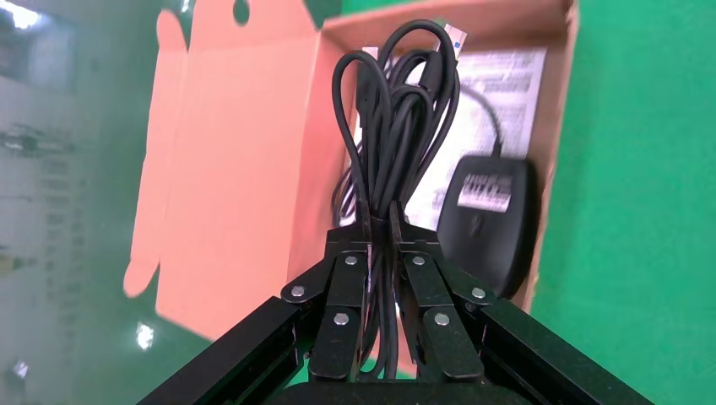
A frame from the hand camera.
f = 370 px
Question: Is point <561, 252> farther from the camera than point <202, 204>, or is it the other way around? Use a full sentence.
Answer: In terms of distance to the camera, between point <561, 252> and point <202, 204> the larger belongs to point <202, 204>.

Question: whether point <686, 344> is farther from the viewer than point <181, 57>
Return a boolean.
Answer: false

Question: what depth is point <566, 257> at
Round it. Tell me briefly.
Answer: Point <566, 257> sits 0.22 m from the camera.

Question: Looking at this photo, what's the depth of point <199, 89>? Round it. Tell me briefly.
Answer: The depth of point <199, 89> is 0.37 m.

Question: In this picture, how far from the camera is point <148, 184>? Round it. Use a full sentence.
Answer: Relative to the camera, point <148, 184> sits at a depth of 0.42 m.

